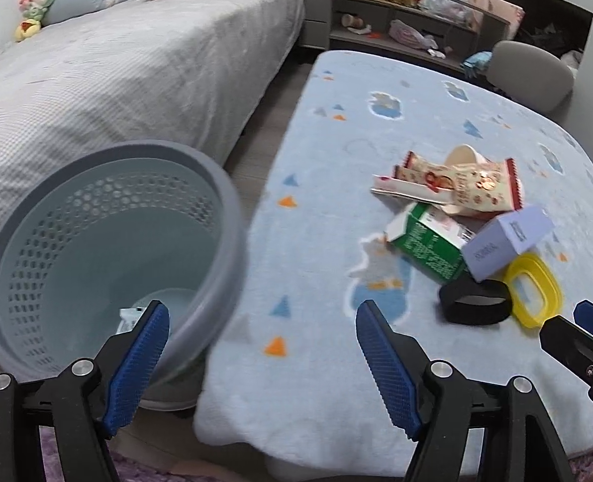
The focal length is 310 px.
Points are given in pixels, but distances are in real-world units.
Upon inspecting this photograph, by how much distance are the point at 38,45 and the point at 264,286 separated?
107.1 cm

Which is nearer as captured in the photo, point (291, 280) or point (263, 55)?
point (291, 280)

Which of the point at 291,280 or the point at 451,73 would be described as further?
the point at 451,73

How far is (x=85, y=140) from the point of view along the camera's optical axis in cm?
31.8

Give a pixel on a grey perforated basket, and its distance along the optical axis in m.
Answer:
(112, 243), 0.350 m

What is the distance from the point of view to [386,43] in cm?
110.8

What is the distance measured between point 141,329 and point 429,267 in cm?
21.9

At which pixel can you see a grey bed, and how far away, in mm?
(87, 94), 310 mm

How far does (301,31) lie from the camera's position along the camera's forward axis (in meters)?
1.329

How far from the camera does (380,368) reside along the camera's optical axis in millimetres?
92

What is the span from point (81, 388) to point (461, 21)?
6.017ft

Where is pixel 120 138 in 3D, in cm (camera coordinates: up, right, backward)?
(15.2, -25.6, -37.7)

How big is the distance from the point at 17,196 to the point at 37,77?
299 mm

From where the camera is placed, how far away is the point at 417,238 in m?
0.238

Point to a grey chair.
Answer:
(530, 69)

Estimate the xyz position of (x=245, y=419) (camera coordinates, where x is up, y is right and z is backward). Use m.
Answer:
(-0.112, -0.029, -0.166)

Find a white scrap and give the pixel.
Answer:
(132, 318)

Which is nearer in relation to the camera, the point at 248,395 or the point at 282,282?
the point at 248,395

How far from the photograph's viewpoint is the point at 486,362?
196 mm

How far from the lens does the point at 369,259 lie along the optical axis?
0.247 m

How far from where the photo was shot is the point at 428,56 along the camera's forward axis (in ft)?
3.505
